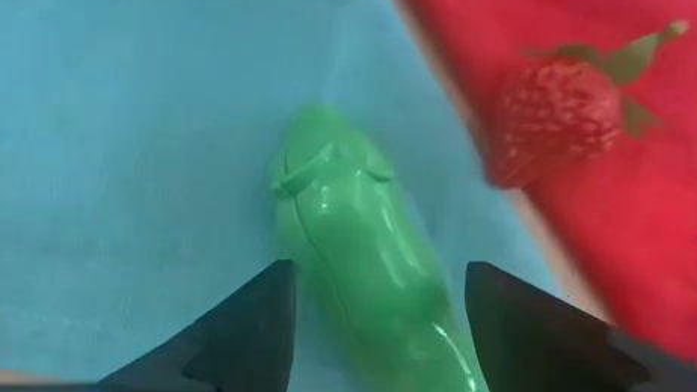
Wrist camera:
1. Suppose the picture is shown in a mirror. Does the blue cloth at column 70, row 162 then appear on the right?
yes
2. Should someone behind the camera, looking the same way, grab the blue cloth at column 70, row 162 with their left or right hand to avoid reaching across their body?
left
